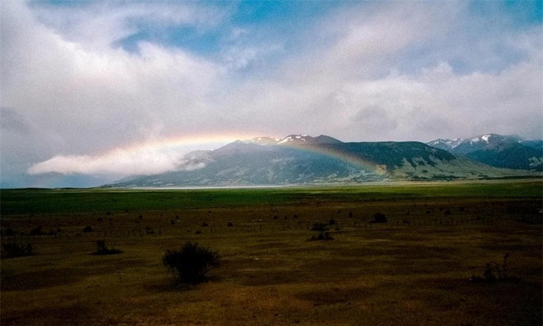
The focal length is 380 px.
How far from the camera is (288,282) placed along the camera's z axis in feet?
66.6

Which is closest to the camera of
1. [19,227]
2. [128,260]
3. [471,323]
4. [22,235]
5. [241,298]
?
[471,323]

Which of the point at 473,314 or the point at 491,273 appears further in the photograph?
the point at 491,273

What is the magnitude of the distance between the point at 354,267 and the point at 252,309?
10069mm

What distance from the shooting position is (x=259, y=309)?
51.4 feet

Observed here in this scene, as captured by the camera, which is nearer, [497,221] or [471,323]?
[471,323]

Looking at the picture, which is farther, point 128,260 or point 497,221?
point 497,221

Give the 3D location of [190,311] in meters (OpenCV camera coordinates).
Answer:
(-3.32, 6.10, 15.63)

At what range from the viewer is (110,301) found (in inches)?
684

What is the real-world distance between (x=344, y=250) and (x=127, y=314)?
63.5ft

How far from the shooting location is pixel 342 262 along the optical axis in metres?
25.5

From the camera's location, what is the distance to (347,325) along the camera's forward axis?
13445mm

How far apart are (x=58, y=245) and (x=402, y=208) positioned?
201 feet

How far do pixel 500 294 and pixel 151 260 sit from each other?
22.3 metres

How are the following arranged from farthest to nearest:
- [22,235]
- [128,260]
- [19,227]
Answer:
[19,227], [22,235], [128,260]

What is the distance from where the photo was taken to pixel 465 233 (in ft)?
128

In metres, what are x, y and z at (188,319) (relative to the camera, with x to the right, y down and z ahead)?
(-3.16, 5.99, 14.54)

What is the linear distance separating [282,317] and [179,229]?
1457 inches

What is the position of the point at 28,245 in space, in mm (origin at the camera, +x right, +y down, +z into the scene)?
(-21458, 7321, 33719)

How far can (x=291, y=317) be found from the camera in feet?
47.8

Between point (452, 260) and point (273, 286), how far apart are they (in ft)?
43.3

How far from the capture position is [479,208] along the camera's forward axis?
71.1m

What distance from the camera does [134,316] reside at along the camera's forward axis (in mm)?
15094
